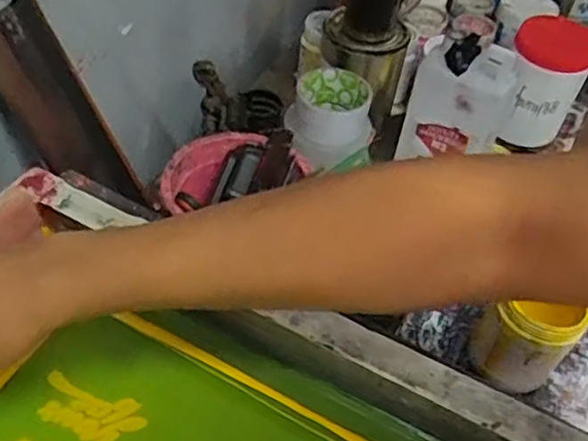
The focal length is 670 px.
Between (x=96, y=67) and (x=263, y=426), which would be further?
(x=96, y=67)

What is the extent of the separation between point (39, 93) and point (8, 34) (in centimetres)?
5.6

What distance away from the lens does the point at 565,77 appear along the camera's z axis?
2.813 ft

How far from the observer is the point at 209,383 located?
1.546ft

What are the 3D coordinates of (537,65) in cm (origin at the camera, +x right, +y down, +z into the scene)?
(29.8, -18.9, 85.4)

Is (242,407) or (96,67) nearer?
(242,407)

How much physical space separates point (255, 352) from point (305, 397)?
0.050 meters

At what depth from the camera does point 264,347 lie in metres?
0.489

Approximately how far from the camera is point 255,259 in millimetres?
332

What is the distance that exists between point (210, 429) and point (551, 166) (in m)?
0.281

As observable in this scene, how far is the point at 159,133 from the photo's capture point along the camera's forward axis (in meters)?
0.965

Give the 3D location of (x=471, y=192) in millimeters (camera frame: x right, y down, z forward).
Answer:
(80, -12, 308)

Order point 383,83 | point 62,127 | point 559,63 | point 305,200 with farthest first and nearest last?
point 383,83 → point 559,63 → point 62,127 → point 305,200

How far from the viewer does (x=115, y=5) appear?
81.0cm

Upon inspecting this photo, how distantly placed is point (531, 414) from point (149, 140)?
672mm

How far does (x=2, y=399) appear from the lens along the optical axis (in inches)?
17.37

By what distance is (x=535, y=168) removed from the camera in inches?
11.98

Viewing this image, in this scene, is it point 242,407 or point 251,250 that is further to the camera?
point 242,407

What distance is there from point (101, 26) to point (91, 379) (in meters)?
0.479

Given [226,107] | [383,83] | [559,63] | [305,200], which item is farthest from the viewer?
[383,83]

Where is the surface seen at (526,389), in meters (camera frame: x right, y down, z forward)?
(0.235, 0.172, 0.677)

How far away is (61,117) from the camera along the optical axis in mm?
641

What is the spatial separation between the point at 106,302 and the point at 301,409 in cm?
18.7
